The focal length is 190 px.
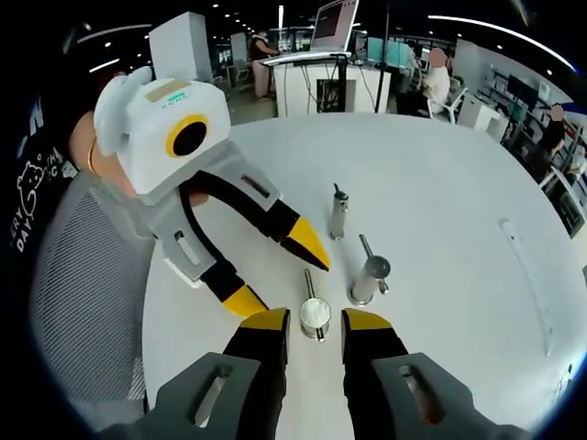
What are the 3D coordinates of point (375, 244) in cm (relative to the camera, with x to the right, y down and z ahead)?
(8.0, 2.3, 21.3)

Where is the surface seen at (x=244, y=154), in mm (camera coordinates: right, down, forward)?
(-117, -133, 345)

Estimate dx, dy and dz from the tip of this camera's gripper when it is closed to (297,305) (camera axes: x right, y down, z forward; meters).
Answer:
(-0.012, 0.016, 0.048)

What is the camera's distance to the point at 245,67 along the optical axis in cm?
312.9

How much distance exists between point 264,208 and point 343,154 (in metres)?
0.242

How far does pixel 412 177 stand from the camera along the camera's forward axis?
0.291 metres

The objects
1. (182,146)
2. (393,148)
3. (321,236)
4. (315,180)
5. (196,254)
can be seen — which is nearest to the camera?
(182,146)

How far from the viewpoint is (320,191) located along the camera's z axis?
27.1 cm

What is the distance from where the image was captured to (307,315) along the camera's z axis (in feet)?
0.357

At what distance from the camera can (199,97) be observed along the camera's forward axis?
0.230ft

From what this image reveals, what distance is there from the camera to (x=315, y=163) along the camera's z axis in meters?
0.313

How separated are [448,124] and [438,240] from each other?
60.7 cm

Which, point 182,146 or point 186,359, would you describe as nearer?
point 182,146

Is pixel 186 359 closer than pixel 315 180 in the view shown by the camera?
Yes

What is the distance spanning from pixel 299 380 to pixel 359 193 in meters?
0.239

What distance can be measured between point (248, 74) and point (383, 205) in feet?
15.272

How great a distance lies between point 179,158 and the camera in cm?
8.9

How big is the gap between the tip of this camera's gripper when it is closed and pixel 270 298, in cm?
6.7

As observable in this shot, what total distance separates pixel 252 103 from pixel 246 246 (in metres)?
3.477

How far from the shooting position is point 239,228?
9.19 inches

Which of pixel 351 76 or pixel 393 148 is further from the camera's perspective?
pixel 351 76

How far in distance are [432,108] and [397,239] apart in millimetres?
2414

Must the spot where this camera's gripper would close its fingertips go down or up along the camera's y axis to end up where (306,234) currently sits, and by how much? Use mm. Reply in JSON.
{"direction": "up", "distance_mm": 54}

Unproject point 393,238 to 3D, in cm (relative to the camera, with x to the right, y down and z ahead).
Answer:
(10.6, 1.8, 21.7)

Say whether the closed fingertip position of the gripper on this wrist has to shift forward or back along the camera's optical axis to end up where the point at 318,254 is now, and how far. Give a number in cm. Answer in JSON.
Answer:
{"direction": "forward", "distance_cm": 2.5}

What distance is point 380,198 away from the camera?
25.9cm

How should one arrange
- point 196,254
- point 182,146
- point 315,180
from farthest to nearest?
point 315,180 → point 196,254 → point 182,146
